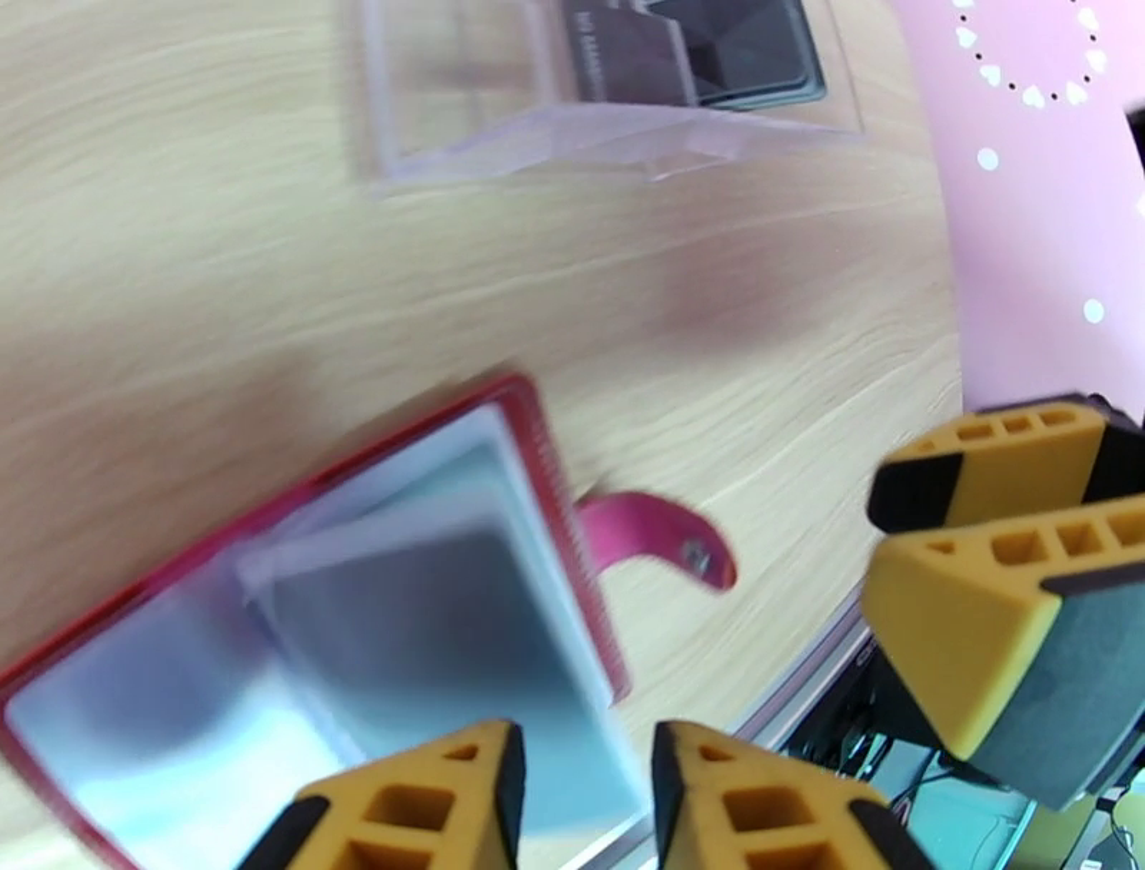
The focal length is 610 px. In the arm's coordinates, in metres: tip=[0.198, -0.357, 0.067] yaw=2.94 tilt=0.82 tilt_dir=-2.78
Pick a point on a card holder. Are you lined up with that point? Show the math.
Card holder: pixel (411, 595)
Spot straight below the gripper: (432, 648)
Error right in the picture ≈ -0.004 m
Error up in the picture ≈ 0.014 m
Picture right, in the arm's axes = (cos(yaw), sin(yaw)) = (cos(2.94), sin(2.94)) = (-0.980, 0.200)
Picture up, in the arm's axes = (-sin(yaw), cos(yaw)) = (-0.200, -0.980)
Move = error right × picture right + error up × picture up = -0.004 × (-0.980, 0.200) + 0.014 × (-0.200, -0.980) = (0.001, -0.015) m
Goal = tip + move = (0.198, -0.357) + (0.001, -0.015) = (0.199, -0.372) m
Distance to move = √(0.001² + (-0.015)²) = 0.015 m
Lined up (within 0.02 m)? 0.015 < 0.02, so yes
